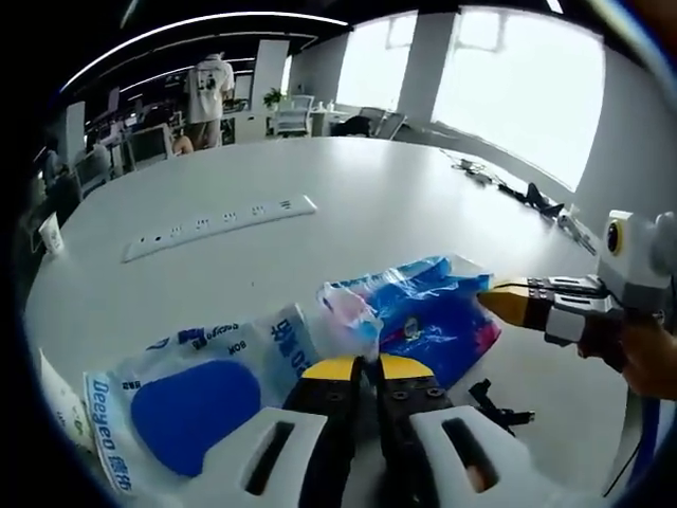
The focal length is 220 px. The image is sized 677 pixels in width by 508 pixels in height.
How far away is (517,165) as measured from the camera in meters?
1.489

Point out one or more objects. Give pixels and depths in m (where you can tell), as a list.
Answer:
- person (212,93)
- paper cup (51,235)
- black cable (493,402)
- white power strip (216,224): 0.250 m
- blue plastic packet (428,318): 0.146 m
- white table (360,200): 0.358 m

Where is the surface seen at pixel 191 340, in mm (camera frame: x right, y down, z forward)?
(-127, 60, 126)

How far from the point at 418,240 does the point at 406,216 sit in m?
0.065

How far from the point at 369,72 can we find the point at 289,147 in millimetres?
3219

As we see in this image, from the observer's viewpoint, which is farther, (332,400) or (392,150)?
(392,150)

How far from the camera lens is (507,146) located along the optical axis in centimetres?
155.5

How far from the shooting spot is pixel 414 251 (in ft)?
0.892

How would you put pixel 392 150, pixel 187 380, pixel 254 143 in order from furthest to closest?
pixel 392 150 > pixel 254 143 > pixel 187 380

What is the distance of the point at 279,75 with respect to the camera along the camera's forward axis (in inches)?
136.26

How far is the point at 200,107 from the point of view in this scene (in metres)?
1.331

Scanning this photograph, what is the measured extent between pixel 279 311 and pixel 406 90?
9.992ft

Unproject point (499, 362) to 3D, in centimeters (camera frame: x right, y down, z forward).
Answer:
(12.9, 9.4, 16.1)

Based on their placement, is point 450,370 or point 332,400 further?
point 450,370

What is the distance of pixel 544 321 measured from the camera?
0.380 ft

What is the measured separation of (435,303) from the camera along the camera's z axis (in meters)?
0.150

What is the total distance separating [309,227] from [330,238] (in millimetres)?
36

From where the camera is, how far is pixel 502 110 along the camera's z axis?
1425mm
